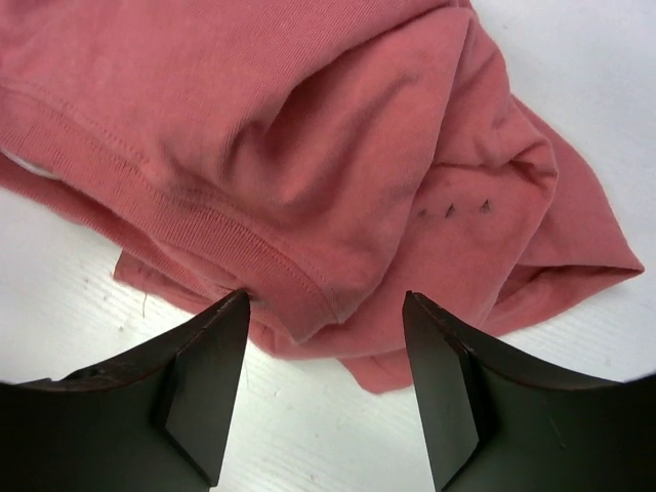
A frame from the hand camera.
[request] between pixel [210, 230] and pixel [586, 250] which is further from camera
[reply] Pixel [586, 250]
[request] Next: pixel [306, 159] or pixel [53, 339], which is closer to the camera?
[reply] Pixel [306, 159]
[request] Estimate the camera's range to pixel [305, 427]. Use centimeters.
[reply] 22.8 centimetres
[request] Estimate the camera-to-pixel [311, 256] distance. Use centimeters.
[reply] 14.5 centimetres
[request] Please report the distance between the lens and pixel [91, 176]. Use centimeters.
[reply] 13.4 centimetres
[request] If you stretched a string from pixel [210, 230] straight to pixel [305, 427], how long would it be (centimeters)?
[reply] 14.3 centimetres
